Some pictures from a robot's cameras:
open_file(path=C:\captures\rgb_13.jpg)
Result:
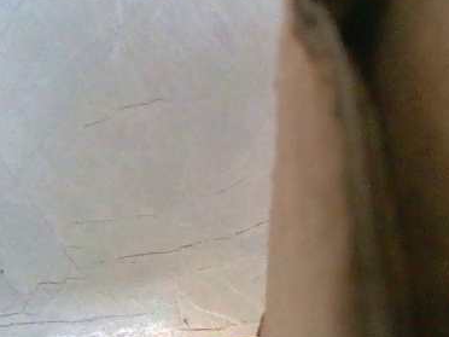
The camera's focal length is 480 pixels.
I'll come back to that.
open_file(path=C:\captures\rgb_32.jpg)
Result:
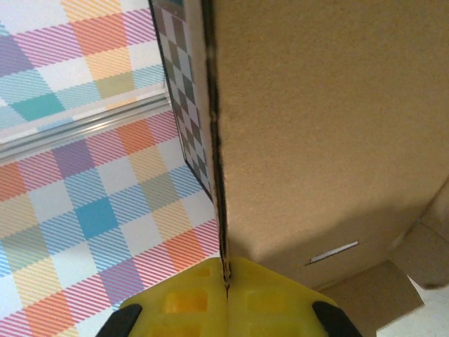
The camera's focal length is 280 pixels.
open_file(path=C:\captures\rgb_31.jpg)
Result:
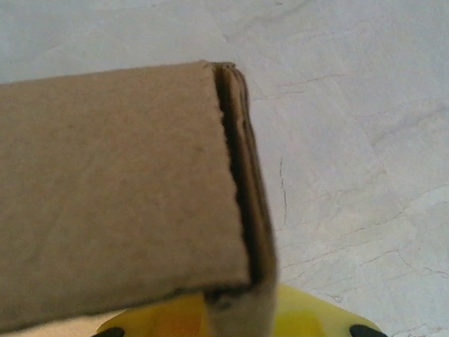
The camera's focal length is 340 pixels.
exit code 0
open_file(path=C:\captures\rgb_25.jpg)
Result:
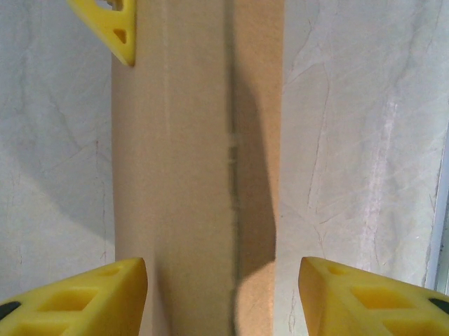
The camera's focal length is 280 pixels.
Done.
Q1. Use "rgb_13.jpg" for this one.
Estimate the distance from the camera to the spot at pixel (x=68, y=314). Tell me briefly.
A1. Roughly 110 mm from the viewpoint.

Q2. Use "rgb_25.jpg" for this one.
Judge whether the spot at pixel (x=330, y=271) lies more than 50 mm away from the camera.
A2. yep

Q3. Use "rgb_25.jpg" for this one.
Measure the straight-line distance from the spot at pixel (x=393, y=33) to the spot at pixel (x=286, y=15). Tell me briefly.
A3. 85 mm or so.

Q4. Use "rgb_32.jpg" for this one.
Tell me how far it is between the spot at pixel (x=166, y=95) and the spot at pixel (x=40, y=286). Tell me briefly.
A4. Roughly 584 mm in a straight line.

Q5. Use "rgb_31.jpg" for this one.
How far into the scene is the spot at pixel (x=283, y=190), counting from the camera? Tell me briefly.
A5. Maybe 232 mm.

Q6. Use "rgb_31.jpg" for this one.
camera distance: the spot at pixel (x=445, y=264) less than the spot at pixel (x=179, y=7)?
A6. nope

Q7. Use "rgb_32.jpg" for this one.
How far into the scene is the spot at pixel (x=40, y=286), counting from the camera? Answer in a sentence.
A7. I'd say 660 mm.

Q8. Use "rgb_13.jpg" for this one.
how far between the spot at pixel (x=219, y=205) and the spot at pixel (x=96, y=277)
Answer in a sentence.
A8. The distance is about 32 mm.

